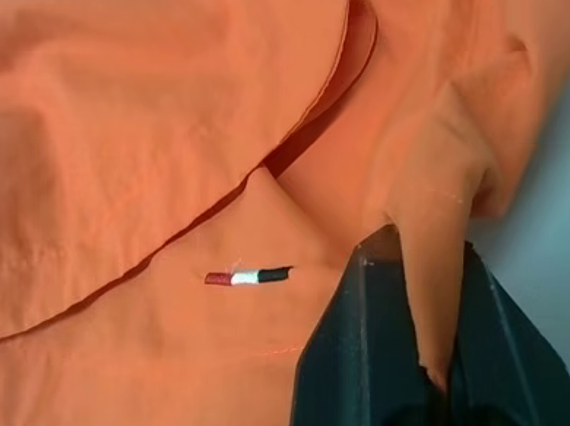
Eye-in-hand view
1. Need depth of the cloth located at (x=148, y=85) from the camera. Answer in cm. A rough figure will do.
roughly 17 cm
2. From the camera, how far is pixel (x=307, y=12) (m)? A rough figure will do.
roughly 0.14 m
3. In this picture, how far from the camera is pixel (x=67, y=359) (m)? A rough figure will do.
roughly 0.16 m
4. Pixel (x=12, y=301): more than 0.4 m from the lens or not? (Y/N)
N
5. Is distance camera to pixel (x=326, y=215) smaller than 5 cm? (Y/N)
N
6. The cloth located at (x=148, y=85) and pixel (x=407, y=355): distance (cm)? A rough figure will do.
roughly 13 cm
